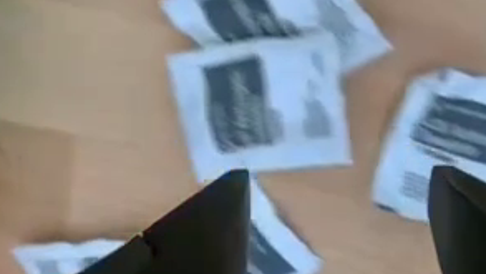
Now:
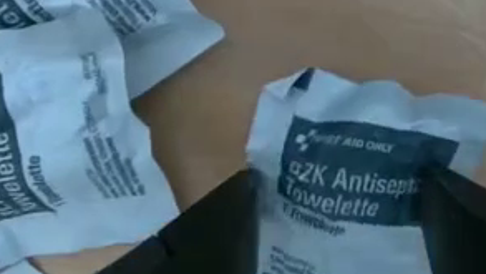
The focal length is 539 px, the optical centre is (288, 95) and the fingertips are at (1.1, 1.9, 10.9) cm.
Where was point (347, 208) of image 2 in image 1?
[460, 149]
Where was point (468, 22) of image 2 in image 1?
out of view
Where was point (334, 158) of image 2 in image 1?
[456, 120]
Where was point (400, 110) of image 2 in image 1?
out of view
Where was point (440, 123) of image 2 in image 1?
out of view
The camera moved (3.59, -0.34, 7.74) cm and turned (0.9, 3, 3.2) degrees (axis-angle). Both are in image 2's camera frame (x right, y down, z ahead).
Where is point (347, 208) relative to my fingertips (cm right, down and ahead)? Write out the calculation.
In image 1: (460, 149)
Lens distortion: small
Corrected for the turn = (460, 149) rotated by (-0.9, -3, -3.2) degrees = (433, 148)
Parallax in x = 433 - 347 = 86 px
Pixels from centre = 433 - 288 = 145 px
Depth = (focal length * move right - pixels from centre * move ahead) / parallax = (539 * 3.59 - 145 * 7.74) / 86 = (1935.01 - 1122.3) / 86 = 812.71 / 86 = 9.5 cm
Right of the camera = (x - centre x) * depth / focal length = (347 - 288) * 9.5 / 539 = 1.0 cm
Down from the camera = (y - centre y) * depth / focal length = (208 - 95) * 9.5 / 539 = 2.0 cm
Offset = (right, down, depth) - fingertips = (1.0, 2.0, 9.5) - (1.1, 1.9, 10.9) = (-0.1, 0.1, -1.4) cm
Would closing now pinch that exact spot? yes
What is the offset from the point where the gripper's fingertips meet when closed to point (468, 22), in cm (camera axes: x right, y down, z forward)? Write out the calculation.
In image 1: out of view, so can't triangulate
Estimated depth ≈ 10.1 cm
Right of the camera = (x - centre x) * depth / focal length = (468 - 288) * 10.1 / 539 = 3.4 cm
Down from the camera = (y - centre y) * depth / focal length = (22 - 95) * 10.1 / 539 = -1.4 cm
Offset = (right, down, depth) - fingertips = (3.4, -1.4, 10.1) - (1.1, 1.9, 10.9) = (2.3, -3.3, -0.8) cm
Would closing now pinch that exact spot? no
